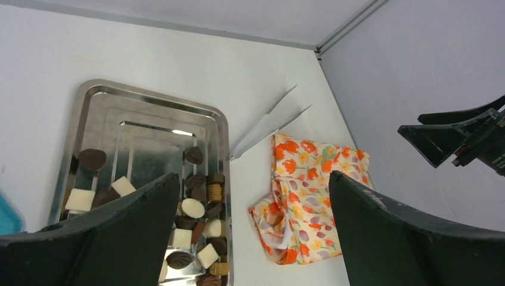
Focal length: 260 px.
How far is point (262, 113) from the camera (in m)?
0.61
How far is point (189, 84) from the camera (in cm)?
51.8
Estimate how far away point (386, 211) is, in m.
0.09
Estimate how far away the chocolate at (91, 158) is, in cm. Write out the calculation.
Actual size ≈ 3.0 cm
Opposite edges: (88, 169), (95, 149)
Apparent size = √((95 - 88)² + (169 - 149)²) = 21 px
Depth = focal length · actual size / apparent size = 260 · 3.0 / 21 = 37.1 cm
